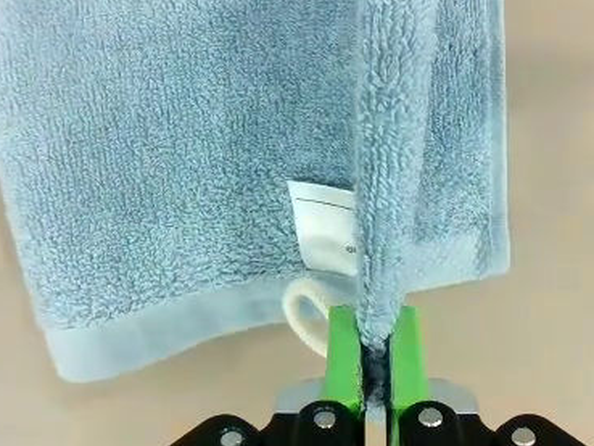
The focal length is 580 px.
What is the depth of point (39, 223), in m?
0.168
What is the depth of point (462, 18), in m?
0.168
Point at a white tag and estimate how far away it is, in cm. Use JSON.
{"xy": [324, 210], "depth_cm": 17.9}
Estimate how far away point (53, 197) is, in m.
0.166
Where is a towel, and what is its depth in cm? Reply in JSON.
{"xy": [239, 0], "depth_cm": 15.9}
